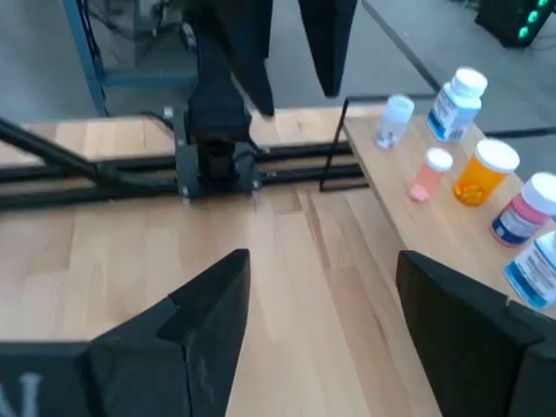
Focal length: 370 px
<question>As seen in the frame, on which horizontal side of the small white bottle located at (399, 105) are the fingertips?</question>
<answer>Left.</answer>
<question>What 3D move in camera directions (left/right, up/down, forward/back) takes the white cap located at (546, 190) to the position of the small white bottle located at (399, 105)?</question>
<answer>4.3 inches left, 4.1 inches up and 3.9 inches forward.</answer>
